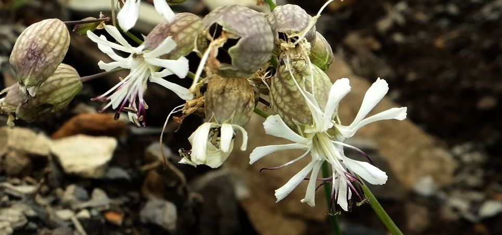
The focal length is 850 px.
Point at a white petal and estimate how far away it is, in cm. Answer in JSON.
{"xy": [373, 119], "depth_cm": 12.6}
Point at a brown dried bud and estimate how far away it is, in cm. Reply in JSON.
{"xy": [39, 52], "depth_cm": 12.7}
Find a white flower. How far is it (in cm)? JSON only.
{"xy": [329, 142], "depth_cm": 12.4}
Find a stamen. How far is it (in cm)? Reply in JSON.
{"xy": [286, 163], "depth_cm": 11.9}
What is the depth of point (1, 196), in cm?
17.0
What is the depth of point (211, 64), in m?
0.11
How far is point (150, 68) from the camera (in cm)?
12.1
